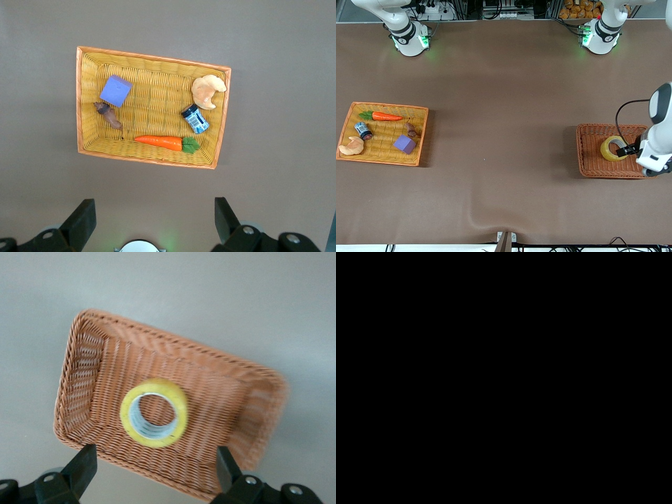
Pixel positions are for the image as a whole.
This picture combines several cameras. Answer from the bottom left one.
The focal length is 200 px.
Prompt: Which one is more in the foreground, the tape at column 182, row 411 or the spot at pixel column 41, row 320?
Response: The tape at column 182, row 411, by the look of it.

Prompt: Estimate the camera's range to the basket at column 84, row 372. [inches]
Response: Its depth is about 14.4in.

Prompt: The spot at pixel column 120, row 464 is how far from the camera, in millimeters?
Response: Looks like 357mm.

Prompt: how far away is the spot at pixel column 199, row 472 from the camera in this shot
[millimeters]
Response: About 373mm.

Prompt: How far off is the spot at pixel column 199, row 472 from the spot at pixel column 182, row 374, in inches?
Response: ~7.2in

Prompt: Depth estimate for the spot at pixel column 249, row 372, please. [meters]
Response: Around 0.302m.

